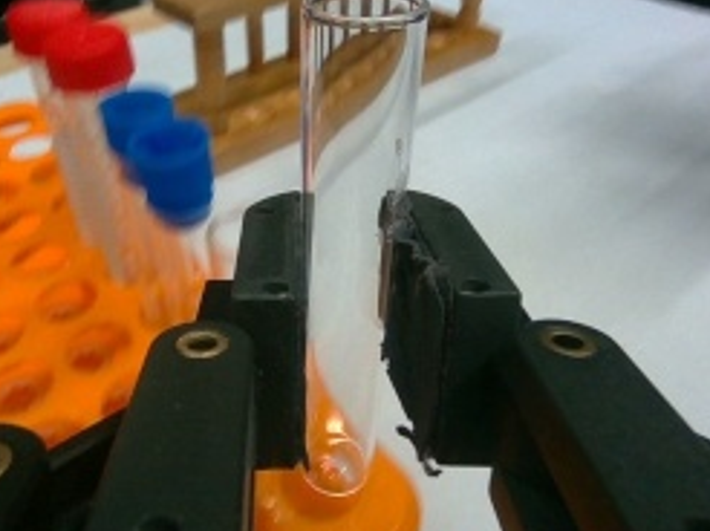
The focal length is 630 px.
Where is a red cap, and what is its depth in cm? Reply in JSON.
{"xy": [88, 50], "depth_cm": 14.4}
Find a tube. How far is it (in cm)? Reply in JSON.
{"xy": [379, 88], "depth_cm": 7.8}
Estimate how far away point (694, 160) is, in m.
0.33
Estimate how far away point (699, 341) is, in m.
0.23
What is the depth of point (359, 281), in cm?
8.9
